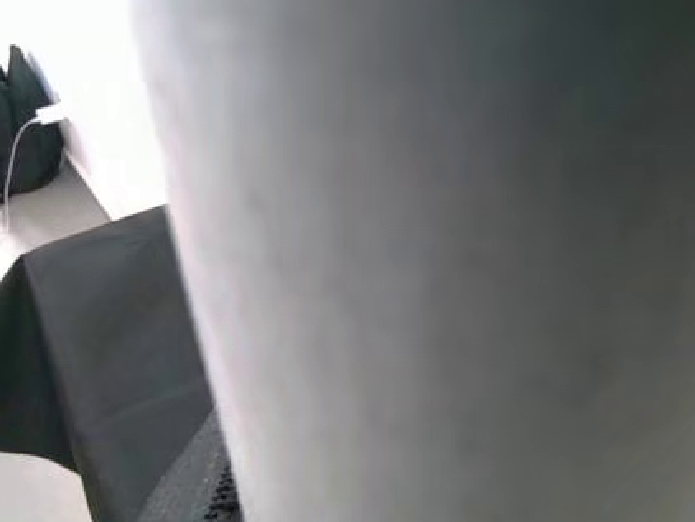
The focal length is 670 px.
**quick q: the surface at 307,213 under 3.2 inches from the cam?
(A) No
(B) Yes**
(B)

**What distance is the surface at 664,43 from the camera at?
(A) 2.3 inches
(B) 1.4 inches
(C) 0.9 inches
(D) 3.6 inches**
(B)

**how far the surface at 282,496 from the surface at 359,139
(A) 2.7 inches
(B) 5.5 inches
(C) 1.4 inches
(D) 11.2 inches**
(C)

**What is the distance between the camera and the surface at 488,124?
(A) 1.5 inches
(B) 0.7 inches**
(A)

